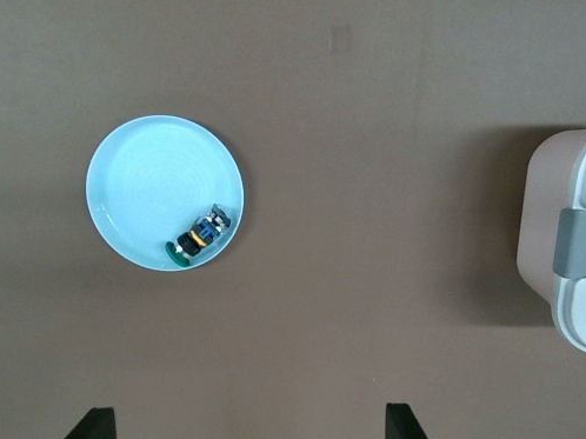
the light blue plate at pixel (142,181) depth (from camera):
54.9 centimeters
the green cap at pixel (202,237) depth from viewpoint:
52.8 centimeters
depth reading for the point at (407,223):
56.8 centimeters
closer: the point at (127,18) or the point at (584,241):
the point at (584,241)
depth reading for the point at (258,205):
55.9 centimeters
